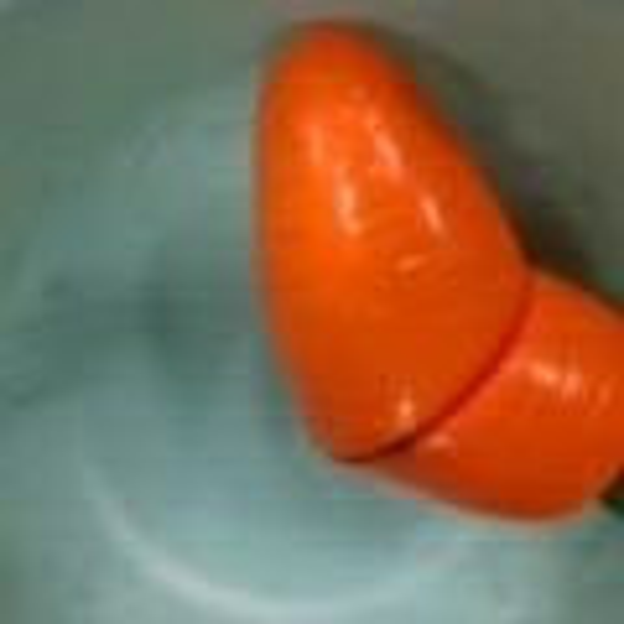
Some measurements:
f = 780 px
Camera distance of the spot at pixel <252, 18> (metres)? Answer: I'd say 0.085 m.
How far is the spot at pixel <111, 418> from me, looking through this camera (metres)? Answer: The spot at pixel <111, 418> sits about 0.123 m away.
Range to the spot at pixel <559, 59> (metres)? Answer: It's roughly 0.090 m from the lens.
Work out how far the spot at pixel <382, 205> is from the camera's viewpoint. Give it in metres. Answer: Looks like 0.086 m.
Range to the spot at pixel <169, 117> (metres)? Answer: That's 0.102 m.
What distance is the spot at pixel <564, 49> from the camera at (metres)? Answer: Around 0.088 m.
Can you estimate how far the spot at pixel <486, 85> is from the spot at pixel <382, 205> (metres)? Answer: It's about 0.025 m.
